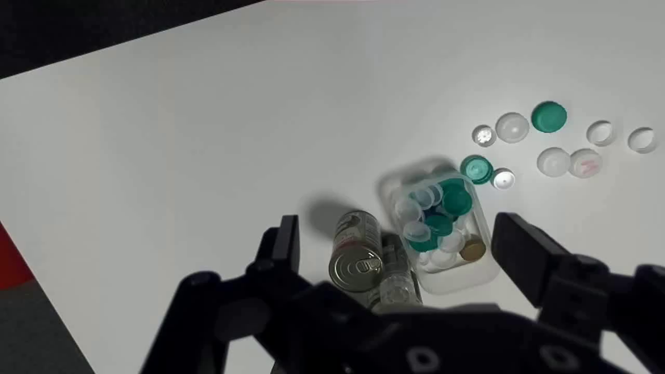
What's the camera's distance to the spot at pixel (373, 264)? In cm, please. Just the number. 47.1
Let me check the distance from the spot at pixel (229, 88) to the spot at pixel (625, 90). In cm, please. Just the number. 52.4
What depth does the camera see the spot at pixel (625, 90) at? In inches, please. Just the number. 18.0
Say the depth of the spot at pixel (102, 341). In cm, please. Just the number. 73.1
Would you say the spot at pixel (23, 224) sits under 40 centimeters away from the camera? no
